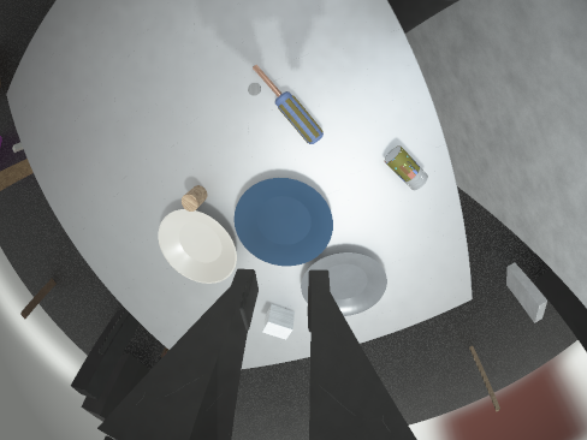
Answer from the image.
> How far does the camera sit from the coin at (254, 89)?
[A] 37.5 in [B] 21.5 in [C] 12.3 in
[C] 12.3 in
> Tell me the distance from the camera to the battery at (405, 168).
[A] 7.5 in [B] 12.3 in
[B] 12.3 in
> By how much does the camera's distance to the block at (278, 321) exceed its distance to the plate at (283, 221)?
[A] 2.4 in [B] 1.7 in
[A] 2.4 in
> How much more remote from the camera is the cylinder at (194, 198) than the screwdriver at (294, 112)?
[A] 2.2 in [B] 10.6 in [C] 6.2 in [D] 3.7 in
[A] 2.2 in
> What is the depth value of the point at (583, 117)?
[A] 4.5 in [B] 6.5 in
[B] 6.5 in
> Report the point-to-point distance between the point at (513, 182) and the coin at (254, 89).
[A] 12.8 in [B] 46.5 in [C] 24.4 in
[C] 24.4 in
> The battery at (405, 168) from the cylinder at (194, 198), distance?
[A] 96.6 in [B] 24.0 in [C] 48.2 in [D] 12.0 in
[D] 12.0 in
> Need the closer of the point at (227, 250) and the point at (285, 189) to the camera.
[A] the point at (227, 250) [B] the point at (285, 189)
[B] the point at (285, 189)
